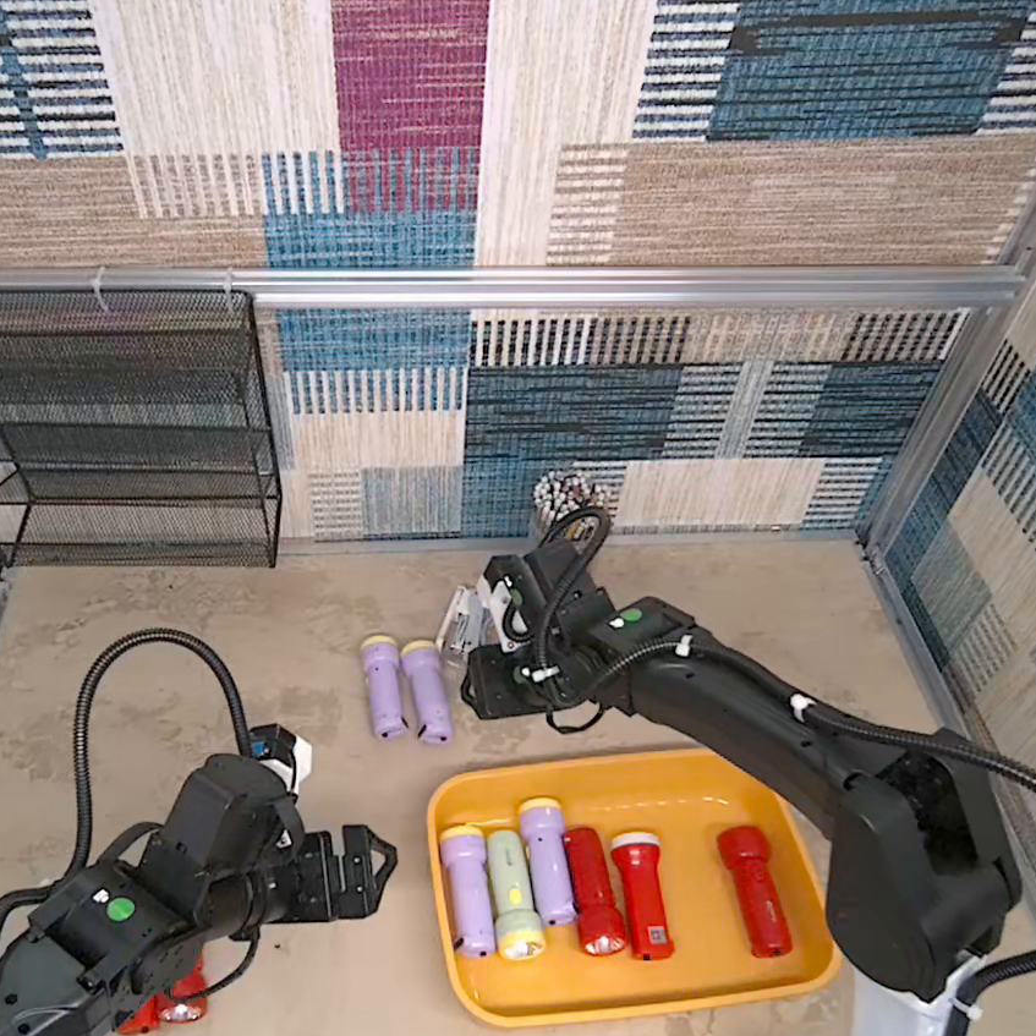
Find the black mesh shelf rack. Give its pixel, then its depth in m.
(85, 420), 1.110 m
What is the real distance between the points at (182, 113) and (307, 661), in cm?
57.9
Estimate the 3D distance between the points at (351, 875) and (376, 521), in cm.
64.4
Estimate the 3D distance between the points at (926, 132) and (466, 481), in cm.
58.8
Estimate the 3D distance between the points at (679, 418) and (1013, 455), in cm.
35.1
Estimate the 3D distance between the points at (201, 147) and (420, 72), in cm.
21.1
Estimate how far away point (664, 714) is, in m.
0.646
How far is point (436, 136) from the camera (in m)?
0.857
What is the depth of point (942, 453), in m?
1.116
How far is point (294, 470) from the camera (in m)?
1.166
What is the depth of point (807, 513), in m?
1.234
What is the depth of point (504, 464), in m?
1.181
